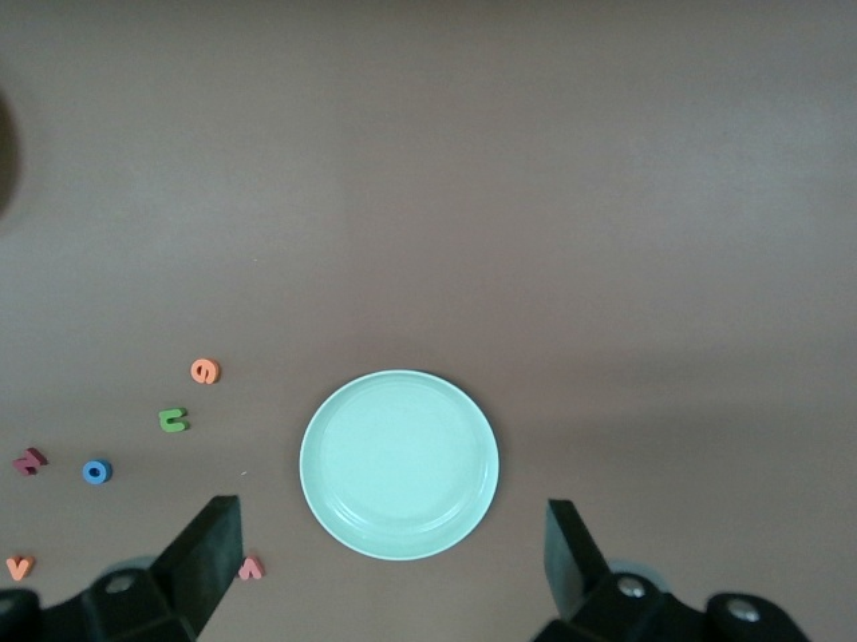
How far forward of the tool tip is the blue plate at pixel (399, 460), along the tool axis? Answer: 35.6 centimetres
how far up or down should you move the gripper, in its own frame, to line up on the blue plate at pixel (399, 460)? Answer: down 12.4 centimetres
